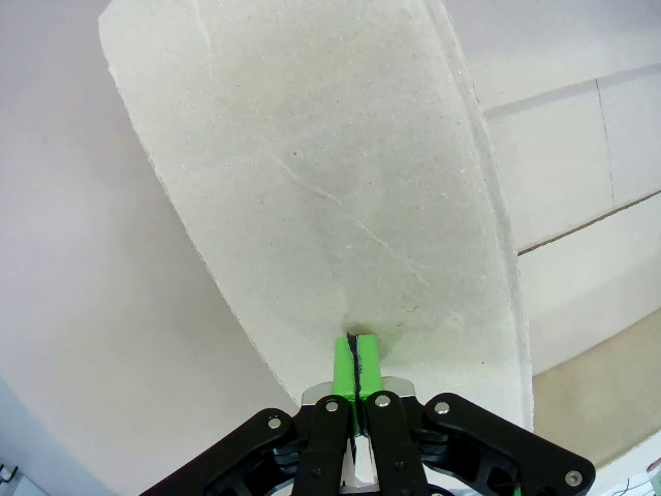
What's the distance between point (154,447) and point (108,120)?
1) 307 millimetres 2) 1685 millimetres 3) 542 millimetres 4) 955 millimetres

1) 307 millimetres

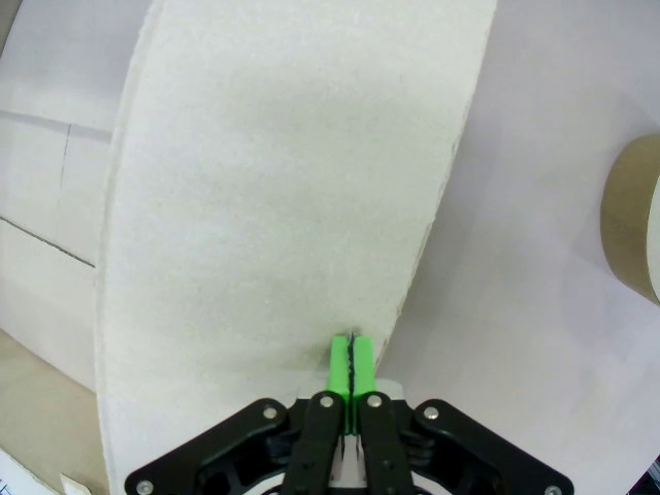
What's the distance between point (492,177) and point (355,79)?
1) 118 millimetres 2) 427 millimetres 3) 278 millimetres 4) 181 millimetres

1) 118 millimetres

